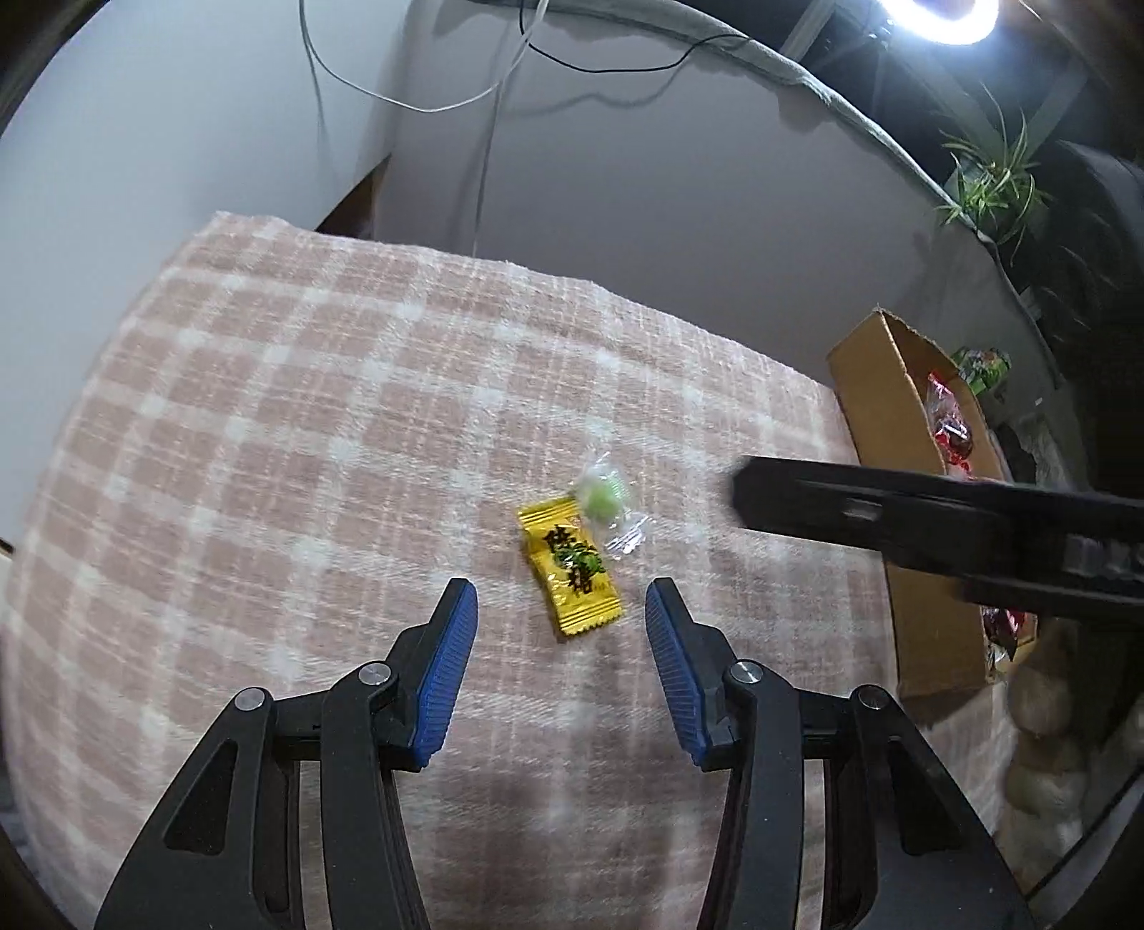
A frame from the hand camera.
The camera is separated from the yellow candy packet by 14.9 cm.
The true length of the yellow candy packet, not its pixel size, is 4.7 cm.
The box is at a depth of 22.2 cm.
